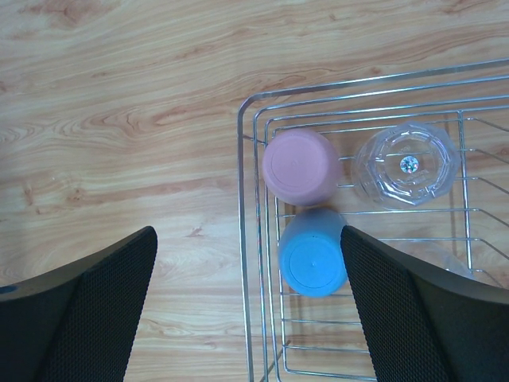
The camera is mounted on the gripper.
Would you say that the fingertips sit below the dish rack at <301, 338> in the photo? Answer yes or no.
no
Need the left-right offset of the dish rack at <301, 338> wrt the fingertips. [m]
right by 0.061 m
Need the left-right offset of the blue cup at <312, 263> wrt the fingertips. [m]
right by 0.048 m
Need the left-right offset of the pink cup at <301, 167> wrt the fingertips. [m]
right by 0.040 m
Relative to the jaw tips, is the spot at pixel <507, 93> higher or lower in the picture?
higher
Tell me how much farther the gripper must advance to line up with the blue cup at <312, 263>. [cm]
3.0 cm
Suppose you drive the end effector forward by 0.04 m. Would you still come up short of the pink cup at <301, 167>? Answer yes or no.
yes
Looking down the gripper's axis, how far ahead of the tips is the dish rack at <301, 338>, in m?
0.022 m
